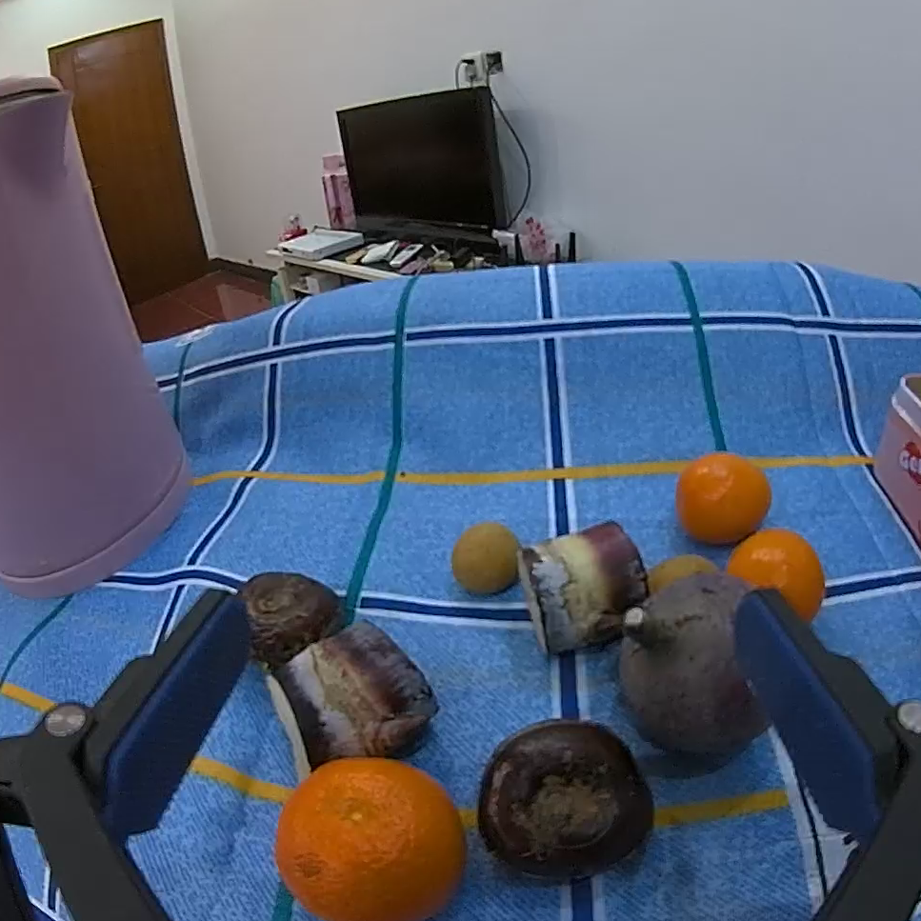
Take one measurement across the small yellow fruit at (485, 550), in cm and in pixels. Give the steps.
Real size: about 2.7 cm
Endpoints: (482, 595), (487, 521)
Size in the image = sqrt((487 - 482)^2 + (595 - 521)^2) = 74 px
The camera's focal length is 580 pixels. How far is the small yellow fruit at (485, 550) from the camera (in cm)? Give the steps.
Depth = focal length * real size / size in the image = 580 * 2.7 / 74 = 21.2 cm
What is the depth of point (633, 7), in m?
1.151
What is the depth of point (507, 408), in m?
0.288
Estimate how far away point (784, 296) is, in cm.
28.9
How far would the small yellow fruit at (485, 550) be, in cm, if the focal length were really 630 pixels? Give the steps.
Depth = focal length * real size / size in the image = 630 * 2.7 / 74 = 23.0 cm
